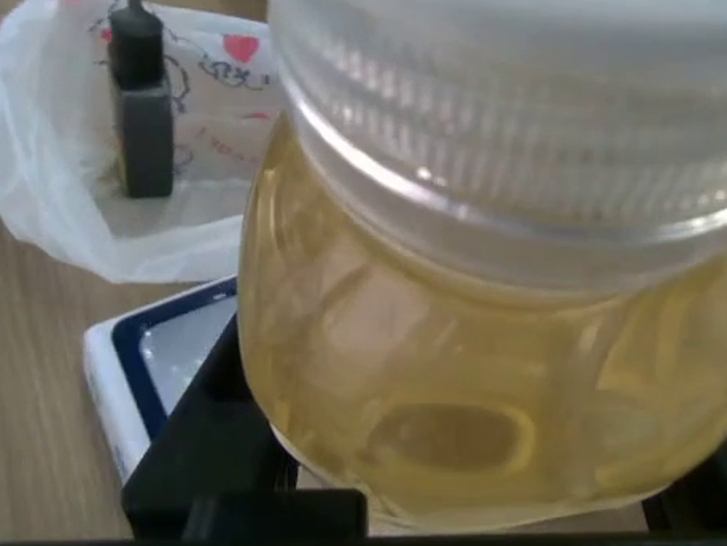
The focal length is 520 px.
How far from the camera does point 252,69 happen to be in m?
0.404

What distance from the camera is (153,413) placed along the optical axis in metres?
0.276

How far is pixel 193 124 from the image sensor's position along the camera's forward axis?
42.0 cm

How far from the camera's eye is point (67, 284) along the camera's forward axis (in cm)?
37.1

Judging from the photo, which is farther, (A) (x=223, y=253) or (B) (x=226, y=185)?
(B) (x=226, y=185)

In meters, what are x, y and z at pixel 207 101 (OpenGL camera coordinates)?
(-0.121, 0.134, -0.411)

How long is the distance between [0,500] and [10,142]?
0.705ft

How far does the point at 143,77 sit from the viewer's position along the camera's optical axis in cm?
35.0

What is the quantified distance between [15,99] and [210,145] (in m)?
0.136

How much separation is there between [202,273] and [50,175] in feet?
0.356

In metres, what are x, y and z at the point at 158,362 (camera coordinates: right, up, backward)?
(-0.112, -0.049, -0.293)

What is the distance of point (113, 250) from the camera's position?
0.320 m

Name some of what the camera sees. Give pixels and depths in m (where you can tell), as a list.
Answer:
- scanner (158,373): 0.290 m
- bottle (498,349)

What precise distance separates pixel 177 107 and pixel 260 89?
0.064 meters

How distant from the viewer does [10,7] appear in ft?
1.750

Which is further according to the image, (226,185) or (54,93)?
(226,185)

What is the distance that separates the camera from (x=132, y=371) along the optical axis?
0.943 ft

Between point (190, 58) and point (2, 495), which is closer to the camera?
point (2, 495)
